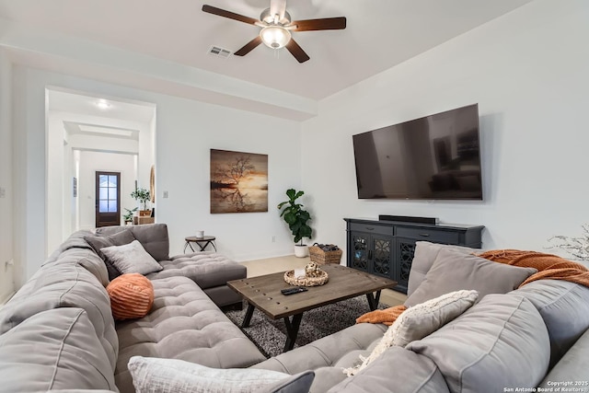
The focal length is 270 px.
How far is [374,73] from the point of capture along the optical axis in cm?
393

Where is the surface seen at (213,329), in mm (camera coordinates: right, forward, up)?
(-455, 1504, -754)

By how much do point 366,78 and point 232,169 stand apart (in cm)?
268

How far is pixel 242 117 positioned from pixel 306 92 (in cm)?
123

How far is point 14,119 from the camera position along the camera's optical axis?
3.22 meters

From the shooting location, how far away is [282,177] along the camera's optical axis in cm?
538

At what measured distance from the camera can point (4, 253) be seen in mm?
3010

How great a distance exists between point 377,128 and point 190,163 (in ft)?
9.89

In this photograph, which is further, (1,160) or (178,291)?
(1,160)

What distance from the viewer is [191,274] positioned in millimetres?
2547

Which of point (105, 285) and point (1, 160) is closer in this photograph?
point (105, 285)

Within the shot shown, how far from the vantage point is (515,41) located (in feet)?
8.67

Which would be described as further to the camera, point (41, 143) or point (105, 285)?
point (41, 143)

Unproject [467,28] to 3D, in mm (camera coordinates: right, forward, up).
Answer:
(1907, 2939, 1851)

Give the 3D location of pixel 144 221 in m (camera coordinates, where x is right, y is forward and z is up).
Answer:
(-2.88, 5.10, -0.48)

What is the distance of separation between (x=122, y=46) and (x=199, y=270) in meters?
2.92

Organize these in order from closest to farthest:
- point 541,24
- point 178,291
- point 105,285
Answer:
point 105,285 < point 178,291 < point 541,24

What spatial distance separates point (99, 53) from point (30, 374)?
386 cm

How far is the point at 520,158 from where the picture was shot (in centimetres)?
261

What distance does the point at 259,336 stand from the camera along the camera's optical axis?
7.16ft

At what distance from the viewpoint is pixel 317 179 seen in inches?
205

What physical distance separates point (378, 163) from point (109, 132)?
6.71 m

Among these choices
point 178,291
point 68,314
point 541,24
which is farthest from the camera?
point 541,24
